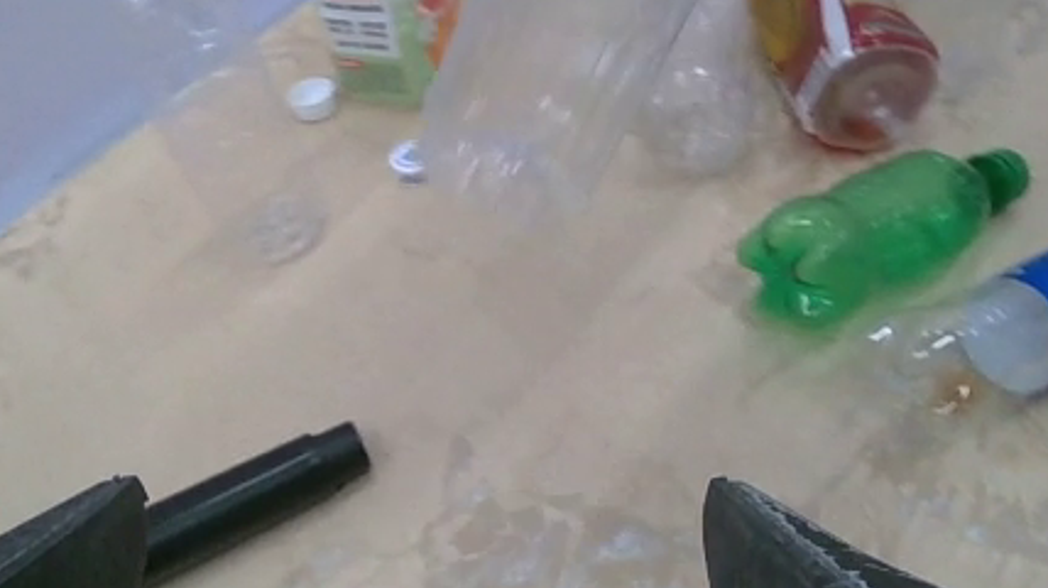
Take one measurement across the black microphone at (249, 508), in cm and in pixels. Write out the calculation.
True size ≈ 3.1 cm
Edge pixels: (231, 469), (260, 531)
Size in the image = √((260 − 231)² + (531 − 469)²) = 68 px
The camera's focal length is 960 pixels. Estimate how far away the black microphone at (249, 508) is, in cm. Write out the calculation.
Depth = focal length × true size / size in the image = 960 × 3.1 / 68 = 43.8 cm
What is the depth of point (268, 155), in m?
0.52
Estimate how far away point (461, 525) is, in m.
0.44
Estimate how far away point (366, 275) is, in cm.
54.5
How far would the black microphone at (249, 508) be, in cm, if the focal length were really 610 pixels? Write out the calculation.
Depth = focal length × true size / size in the image = 610 × 3.1 / 68 = 27.8 cm
